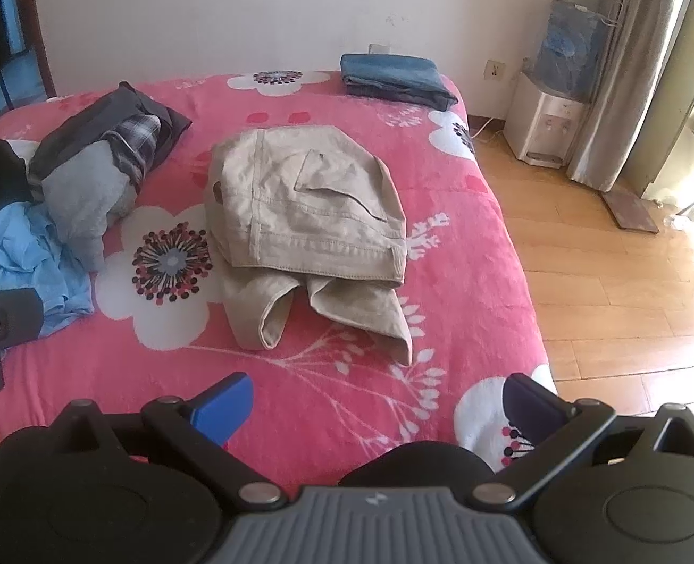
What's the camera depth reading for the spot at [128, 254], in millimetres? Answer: 523 mm.
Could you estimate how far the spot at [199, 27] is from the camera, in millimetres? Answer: 1411 mm.
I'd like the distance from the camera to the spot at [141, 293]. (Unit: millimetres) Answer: 481 mm.
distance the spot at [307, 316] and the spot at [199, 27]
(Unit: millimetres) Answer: 1636 mm.
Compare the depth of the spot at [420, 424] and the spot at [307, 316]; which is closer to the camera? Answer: The spot at [420, 424].
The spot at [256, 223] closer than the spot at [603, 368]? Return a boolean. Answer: True
